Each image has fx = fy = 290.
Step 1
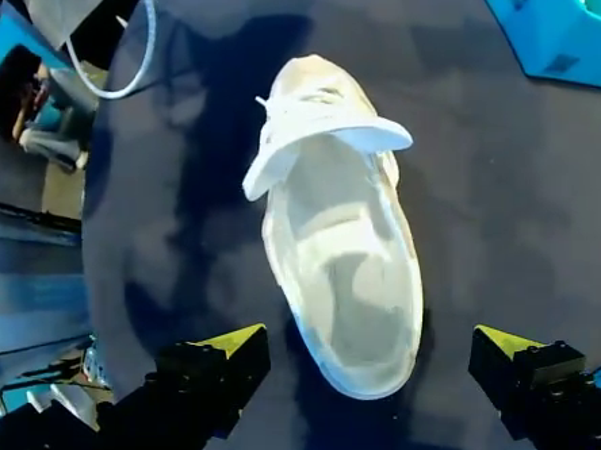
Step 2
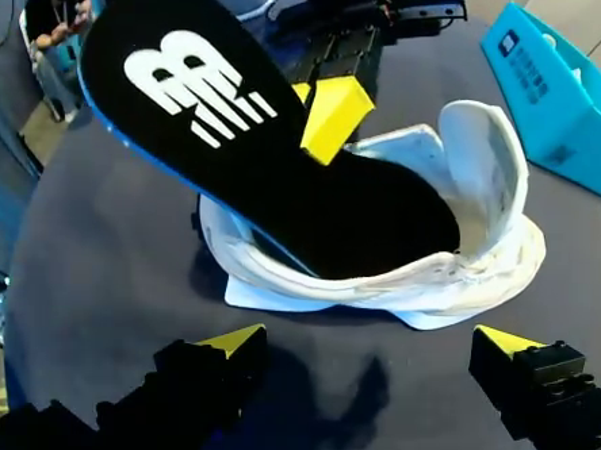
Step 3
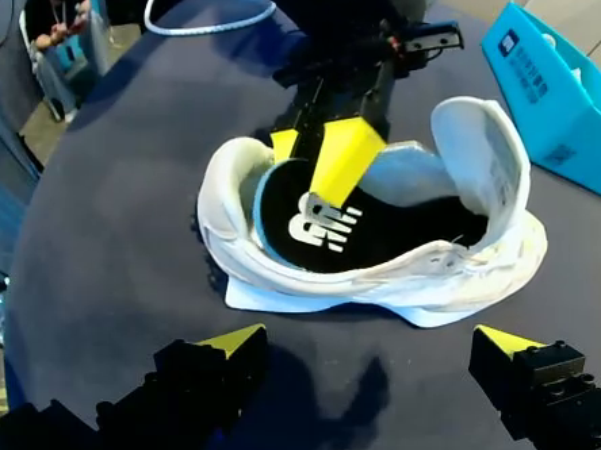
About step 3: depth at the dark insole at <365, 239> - 168 millimetres.
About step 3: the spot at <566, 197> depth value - 291 millimetres.
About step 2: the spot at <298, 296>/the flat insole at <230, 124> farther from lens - The spot at <298, 296>.
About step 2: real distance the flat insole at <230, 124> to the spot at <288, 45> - 121 millimetres.
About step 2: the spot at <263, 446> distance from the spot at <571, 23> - 2229 millimetres.
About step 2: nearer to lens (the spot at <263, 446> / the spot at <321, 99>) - The spot at <321, 99>.
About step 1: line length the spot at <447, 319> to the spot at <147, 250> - 336 millimetres.
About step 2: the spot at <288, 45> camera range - 171 millimetres.
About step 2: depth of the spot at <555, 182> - 300 millimetres.
